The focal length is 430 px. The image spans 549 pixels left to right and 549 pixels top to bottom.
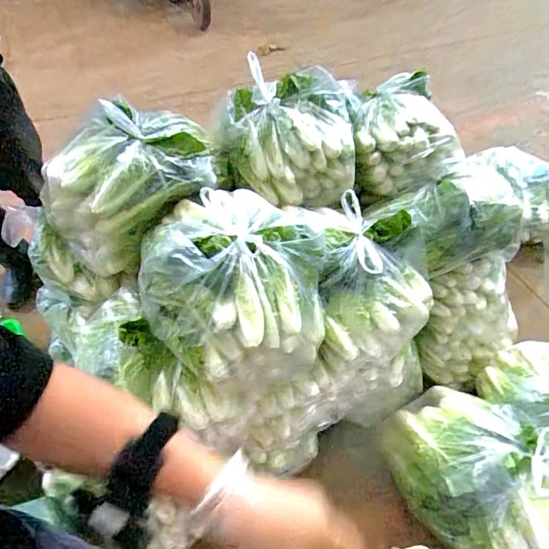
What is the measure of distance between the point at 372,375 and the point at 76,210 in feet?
2.66

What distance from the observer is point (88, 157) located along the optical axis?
952mm

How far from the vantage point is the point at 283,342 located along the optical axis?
808 millimetres

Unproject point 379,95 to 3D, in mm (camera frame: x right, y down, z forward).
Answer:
(326, -555, 1330)

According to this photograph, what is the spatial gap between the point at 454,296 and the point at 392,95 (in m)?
0.66

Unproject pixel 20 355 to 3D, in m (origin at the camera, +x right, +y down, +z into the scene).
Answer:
(-0.206, 0.065, 0.348)

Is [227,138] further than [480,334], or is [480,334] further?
[480,334]

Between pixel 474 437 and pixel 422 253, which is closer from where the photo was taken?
pixel 474 437

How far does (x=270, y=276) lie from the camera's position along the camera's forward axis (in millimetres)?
814

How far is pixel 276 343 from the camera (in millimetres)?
780

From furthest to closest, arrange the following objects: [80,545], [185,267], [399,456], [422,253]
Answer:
[422,253]
[399,456]
[185,267]
[80,545]

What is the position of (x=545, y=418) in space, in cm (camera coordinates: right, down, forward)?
(68.9, 36.7, 109.4)

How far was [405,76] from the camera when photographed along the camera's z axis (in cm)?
135.3

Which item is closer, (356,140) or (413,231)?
(413,231)

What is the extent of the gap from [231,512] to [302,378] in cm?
62.2

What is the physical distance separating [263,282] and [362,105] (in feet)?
2.49

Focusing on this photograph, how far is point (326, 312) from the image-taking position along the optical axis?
0.99 metres

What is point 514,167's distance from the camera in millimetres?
2000

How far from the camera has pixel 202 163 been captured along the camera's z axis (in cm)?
97.9

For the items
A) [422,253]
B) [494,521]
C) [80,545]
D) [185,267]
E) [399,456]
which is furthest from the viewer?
[422,253]

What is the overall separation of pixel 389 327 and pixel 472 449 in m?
0.34

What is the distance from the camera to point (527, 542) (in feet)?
3.03

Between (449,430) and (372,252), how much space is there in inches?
18.60
